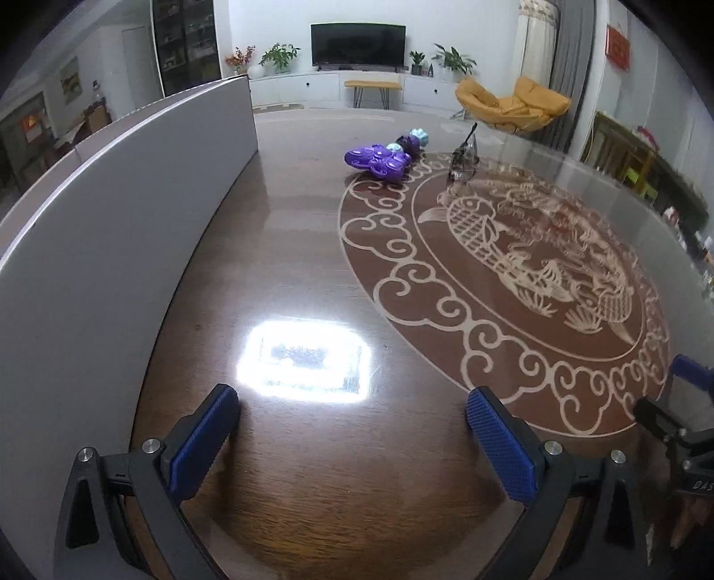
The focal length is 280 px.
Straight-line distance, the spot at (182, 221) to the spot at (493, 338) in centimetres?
approx. 21.1 cm
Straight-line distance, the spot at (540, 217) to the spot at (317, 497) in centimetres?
approx. 30.4 cm
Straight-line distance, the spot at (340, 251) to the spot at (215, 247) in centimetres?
approx. 9.6 cm
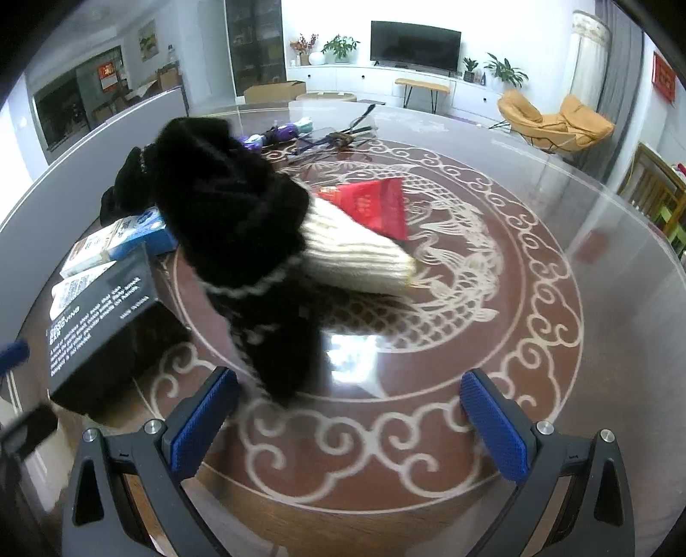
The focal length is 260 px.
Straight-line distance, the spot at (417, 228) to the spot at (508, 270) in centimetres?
approx. 6.0 cm
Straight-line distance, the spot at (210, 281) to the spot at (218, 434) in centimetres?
approx. 6.3 cm
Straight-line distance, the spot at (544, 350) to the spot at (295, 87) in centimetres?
approx. 297.9 cm
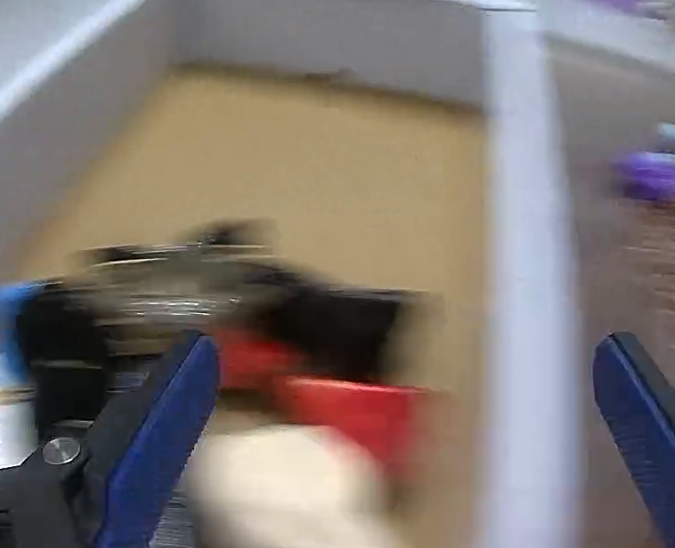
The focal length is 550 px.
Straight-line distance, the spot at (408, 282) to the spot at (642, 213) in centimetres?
approx. 23.1 cm
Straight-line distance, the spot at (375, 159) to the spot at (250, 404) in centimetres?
approx. 18.3 cm
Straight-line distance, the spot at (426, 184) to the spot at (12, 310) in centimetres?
approx. 24.6 cm
